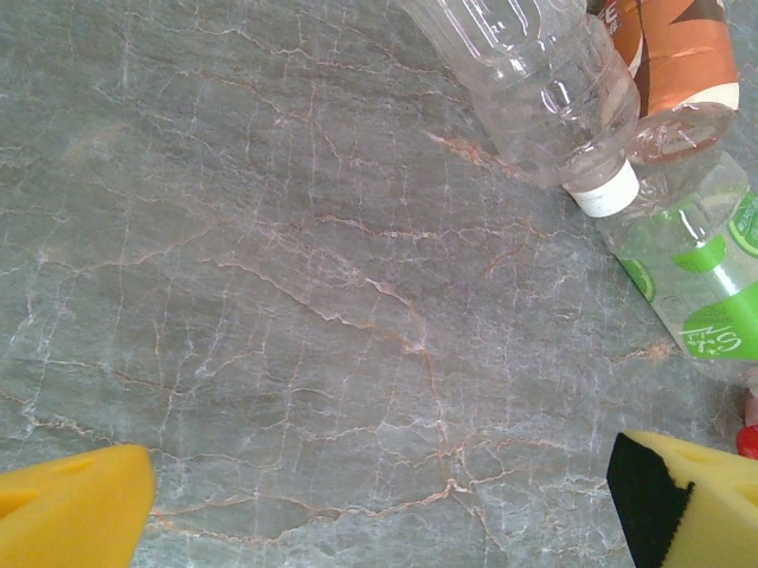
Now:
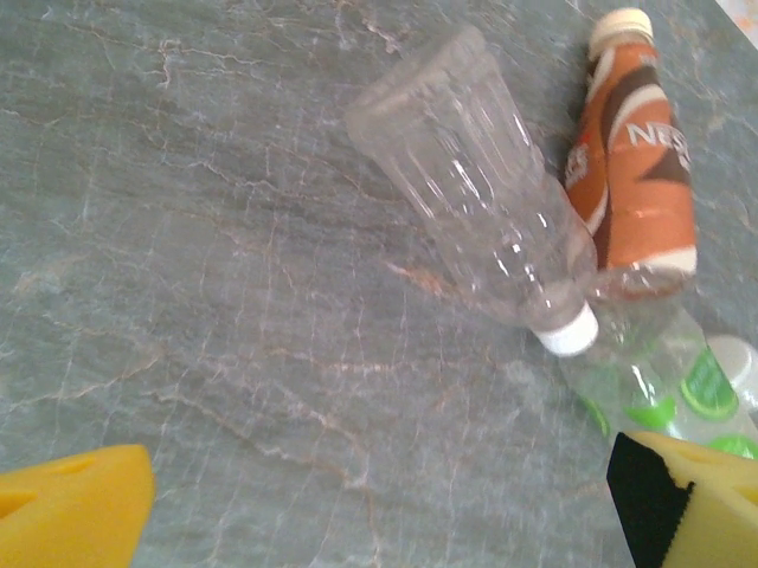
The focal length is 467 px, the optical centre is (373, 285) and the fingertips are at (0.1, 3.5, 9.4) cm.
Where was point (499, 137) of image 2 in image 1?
out of view
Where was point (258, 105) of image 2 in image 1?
out of view
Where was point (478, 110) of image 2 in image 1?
out of view
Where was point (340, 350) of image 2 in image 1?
[388, 218]
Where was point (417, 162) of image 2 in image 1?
out of view
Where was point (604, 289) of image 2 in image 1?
[641, 152]
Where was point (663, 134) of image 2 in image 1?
out of view
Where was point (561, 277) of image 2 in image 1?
[605, 123]
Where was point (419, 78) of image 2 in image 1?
out of view
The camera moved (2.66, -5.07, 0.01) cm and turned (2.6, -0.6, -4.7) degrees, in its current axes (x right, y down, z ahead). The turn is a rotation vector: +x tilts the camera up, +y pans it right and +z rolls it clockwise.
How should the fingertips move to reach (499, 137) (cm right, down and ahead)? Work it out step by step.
In image 1: out of view, so can't triangulate
Depth ≈ 17.2 cm
Right of the camera = (x − centre x) × depth / focal length = (499 − 373) × 17.2 / 467 = 4.6 cm
Down from the camera = (y − centre y) × depth / focal length = (137 − 285) × 17.2 / 467 = -5.5 cm
Offset = (right, down, depth) − fingertips = (4.6, -5.5, 17.2) − (0.1, 3.5, 9.4) = (4.5, -9.0, 7.8) cm
Between the fingers? no
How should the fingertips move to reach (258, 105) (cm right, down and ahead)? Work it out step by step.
In image 1: out of view, so can't triangulate
Depth ≈ 21.3 cm
Right of the camera = (x − centre x) × depth / focal length = (258 − 373) × 21.3 / 467 = -5.2 cm
Down from the camera = (y − centre y) × depth / focal length = (105 − 285) × 21.3 / 467 = -8.2 cm
Offset = (right, down, depth) − fingertips = (-5.2, -8.2, 21.3) − (0.1, 3.5, 9.4) = (-5.3, -11.7, 11.9) cm
Between the fingers? no
